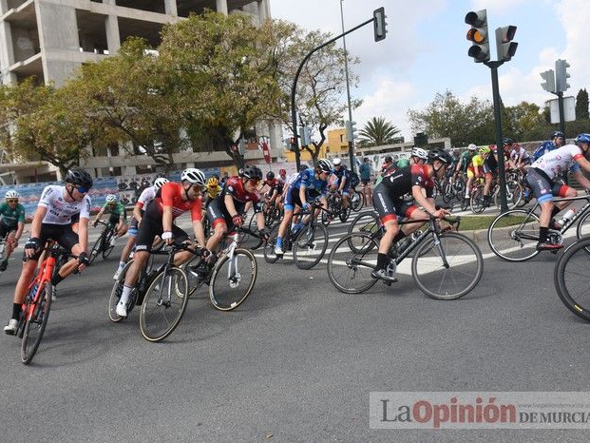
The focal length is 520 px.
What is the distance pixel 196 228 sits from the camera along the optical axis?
19.6 ft

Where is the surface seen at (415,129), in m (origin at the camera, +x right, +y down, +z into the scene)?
(15.28, -11.62, 66.00)

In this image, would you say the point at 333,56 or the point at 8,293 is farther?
the point at 333,56

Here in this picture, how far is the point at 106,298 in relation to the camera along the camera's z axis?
7.59 metres

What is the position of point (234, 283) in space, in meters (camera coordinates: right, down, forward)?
(-0.76, 0.78, 6.50)

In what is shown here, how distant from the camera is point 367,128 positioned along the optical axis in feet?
240

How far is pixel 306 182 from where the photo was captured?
9.34 metres

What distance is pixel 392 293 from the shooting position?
6.51 m

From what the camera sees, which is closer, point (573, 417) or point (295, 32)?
point (573, 417)

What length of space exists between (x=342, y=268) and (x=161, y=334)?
2579 millimetres

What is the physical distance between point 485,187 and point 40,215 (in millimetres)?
11315

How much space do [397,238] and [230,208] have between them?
249 centimetres

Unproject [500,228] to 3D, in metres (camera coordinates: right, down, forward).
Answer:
(3.12, 0.11, 7.96)

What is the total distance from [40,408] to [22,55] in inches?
1756

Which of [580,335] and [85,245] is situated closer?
[580,335]

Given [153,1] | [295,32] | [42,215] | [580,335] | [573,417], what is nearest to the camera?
[573,417]

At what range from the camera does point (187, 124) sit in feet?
105

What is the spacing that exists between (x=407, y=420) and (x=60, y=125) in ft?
95.8

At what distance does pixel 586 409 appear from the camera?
3252 millimetres

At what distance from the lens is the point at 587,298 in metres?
4.83

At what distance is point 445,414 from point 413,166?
142 inches

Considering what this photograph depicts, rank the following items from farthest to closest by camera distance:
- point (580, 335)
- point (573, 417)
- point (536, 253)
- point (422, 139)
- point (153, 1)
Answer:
point (153, 1), point (422, 139), point (536, 253), point (580, 335), point (573, 417)

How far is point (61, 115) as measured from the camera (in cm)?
2799
